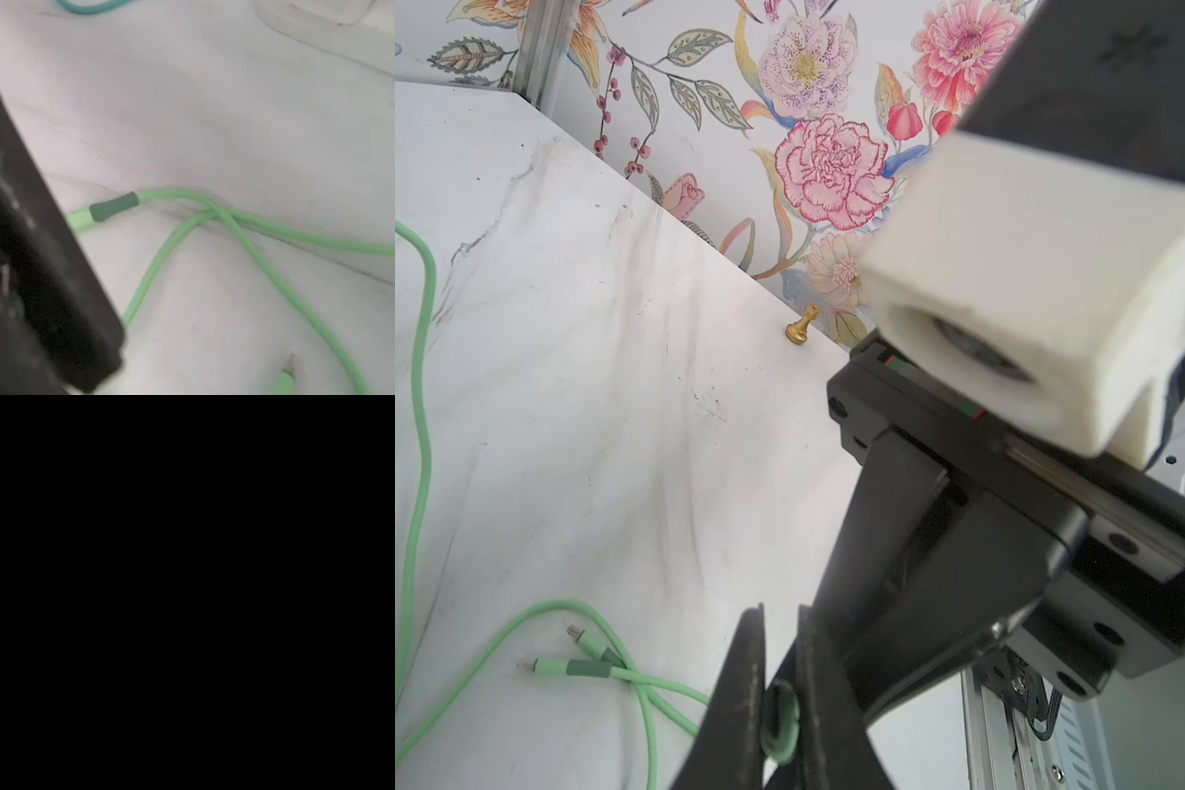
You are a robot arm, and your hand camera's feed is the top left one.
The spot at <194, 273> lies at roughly 230 mm from the camera.
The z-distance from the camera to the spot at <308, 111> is 251 mm.
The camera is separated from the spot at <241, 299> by 229 mm.
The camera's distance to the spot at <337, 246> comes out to 236 mm.
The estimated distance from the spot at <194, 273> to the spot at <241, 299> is 19 mm.
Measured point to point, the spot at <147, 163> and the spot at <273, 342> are 80 mm apart.
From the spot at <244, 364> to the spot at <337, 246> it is 56 mm.
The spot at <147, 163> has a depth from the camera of 241 mm.
